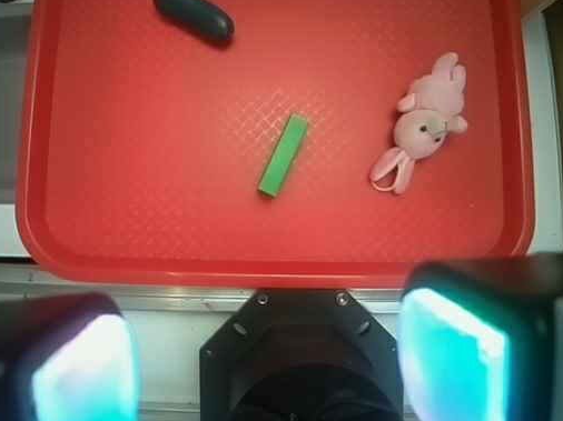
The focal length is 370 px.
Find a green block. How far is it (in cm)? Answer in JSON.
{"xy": [282, 153], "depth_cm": 27.4}
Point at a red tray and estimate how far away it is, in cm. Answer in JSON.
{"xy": [156, 217], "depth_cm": 29.2}
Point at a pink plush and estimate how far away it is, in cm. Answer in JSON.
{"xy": [424, 122], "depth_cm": 27.8}
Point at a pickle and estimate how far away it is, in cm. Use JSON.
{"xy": [195, 12], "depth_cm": 28.5}
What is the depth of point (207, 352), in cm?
27.7
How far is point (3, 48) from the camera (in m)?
0.306
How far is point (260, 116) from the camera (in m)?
0.299
